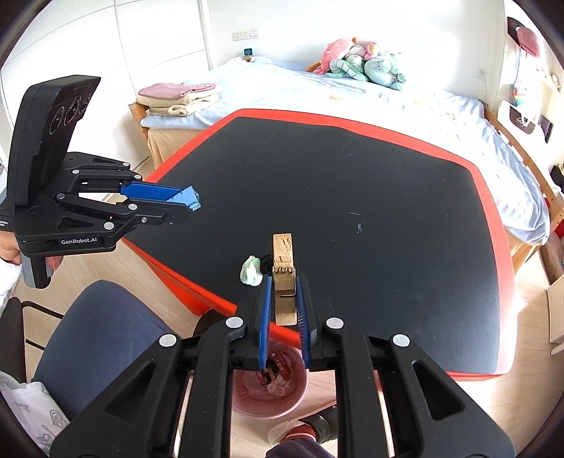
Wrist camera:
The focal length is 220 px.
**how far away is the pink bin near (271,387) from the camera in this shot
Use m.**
0.478

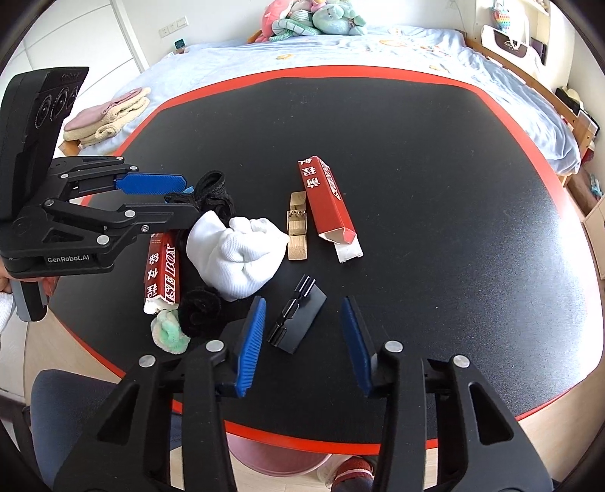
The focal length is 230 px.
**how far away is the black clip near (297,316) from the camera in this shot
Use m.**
0.115

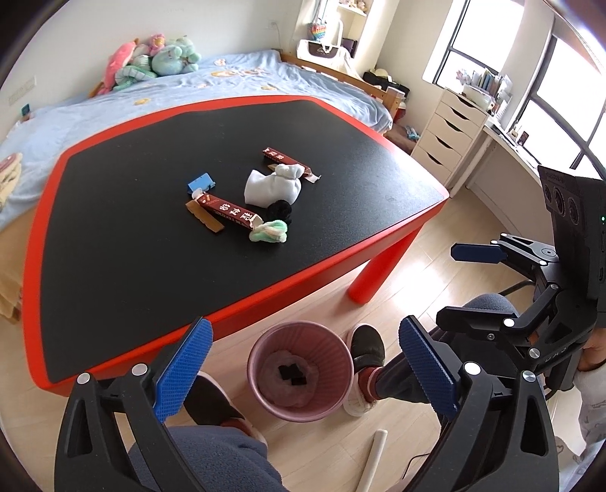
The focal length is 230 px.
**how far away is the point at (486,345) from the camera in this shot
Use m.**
0.195

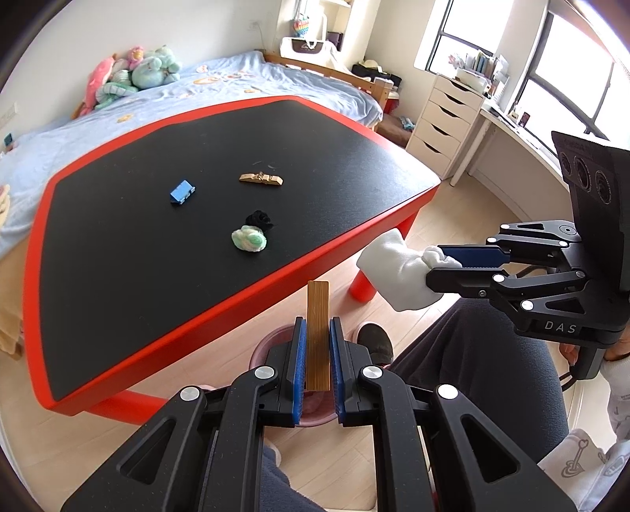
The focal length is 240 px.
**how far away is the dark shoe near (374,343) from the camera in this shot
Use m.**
0.643

